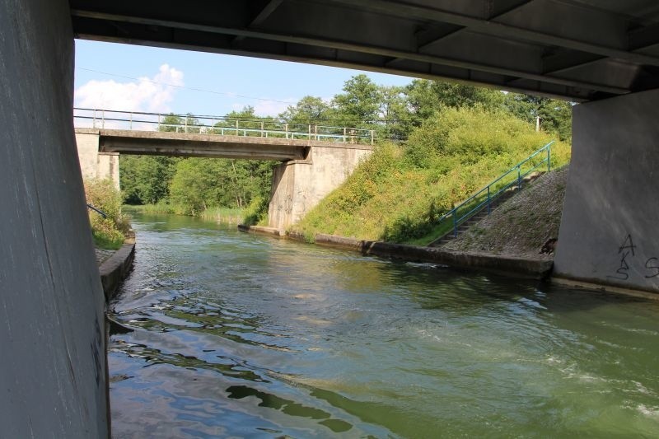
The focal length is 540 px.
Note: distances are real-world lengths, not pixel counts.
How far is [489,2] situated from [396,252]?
1481 centimetres

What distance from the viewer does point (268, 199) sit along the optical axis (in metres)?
43.6

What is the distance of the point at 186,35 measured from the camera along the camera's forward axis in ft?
30.5

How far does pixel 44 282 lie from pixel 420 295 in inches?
439

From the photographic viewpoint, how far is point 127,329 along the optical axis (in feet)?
30.1

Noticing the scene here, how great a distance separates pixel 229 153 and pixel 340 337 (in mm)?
27589

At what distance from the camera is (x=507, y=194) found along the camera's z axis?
2306cm

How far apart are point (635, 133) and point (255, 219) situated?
34.4m

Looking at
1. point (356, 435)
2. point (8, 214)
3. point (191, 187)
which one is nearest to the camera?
point (8, 214)

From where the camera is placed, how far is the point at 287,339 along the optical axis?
29.3 feet

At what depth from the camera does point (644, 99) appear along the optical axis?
12.6 m

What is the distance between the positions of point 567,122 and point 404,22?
56.7m

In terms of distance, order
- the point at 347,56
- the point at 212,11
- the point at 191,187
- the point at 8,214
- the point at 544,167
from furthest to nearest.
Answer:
1. the point at 191,187
2. the point at 544,167
3. the point at 347,56
4. the point at 212,11
5. the point at 8,214

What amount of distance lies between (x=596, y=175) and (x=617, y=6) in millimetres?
5669

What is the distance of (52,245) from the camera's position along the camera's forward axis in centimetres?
333

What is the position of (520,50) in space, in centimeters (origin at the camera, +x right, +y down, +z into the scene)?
(388, -343, 1105)

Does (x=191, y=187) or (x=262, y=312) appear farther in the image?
(x=191, y=187)

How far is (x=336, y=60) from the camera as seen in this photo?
34.5 feet

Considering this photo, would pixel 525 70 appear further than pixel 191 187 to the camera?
No

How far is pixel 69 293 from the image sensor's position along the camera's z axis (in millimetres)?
3834

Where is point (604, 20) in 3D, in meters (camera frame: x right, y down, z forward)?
(4.82, -3.50, 9.53)

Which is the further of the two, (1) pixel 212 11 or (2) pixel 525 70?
(2) pixel 525 70

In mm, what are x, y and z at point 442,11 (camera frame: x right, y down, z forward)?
(1662, -3045, 7973)
